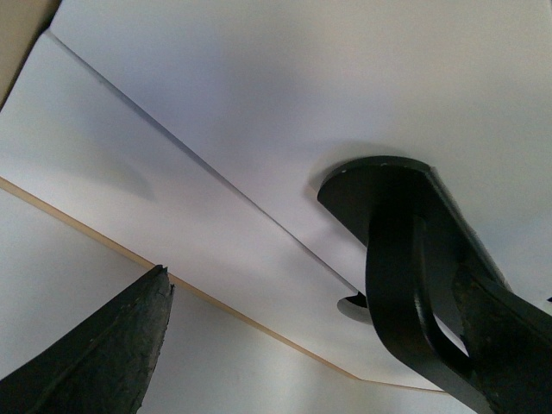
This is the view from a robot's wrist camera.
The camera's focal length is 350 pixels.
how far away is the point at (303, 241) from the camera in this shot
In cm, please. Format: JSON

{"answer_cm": 12.0}

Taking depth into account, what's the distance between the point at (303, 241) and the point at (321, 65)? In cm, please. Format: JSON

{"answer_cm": 6.8}

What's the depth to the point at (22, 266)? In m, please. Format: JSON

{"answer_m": 0.148}

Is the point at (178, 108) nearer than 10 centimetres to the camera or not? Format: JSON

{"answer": true}

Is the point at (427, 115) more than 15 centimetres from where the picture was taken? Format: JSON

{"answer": false}

